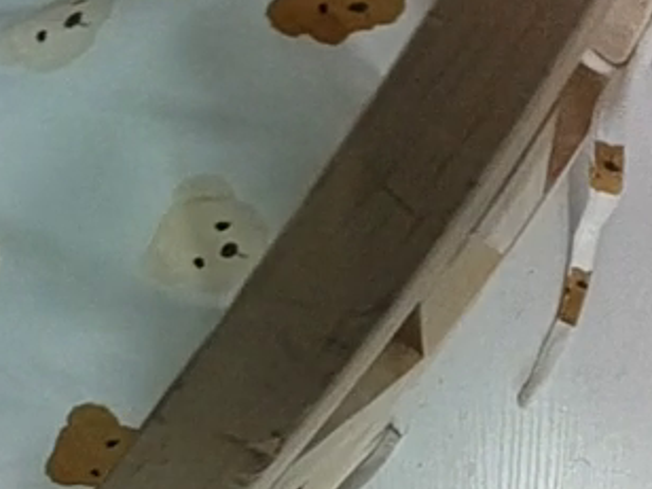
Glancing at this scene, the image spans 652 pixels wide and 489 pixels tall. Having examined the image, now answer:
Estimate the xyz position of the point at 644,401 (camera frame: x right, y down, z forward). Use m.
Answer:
(0.165, 0.079, 0.347)

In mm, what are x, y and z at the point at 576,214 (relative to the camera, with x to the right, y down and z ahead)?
(130, -14, 362)

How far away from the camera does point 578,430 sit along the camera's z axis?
35.6 centimetres

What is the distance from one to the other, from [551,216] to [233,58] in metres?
0.235

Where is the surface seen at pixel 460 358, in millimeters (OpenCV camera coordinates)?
(71, 59, 376)

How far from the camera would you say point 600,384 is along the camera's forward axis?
0.355m

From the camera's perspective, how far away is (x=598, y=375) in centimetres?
35.5

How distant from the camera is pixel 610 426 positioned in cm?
35.2

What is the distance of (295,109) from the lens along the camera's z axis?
6.96 inches

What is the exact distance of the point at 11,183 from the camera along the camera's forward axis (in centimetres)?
19.5

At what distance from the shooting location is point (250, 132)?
0.591 ft

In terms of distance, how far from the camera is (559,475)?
357 mm

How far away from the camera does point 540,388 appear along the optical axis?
0.363 m

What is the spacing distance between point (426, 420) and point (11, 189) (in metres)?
0.258

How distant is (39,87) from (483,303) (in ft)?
0.842
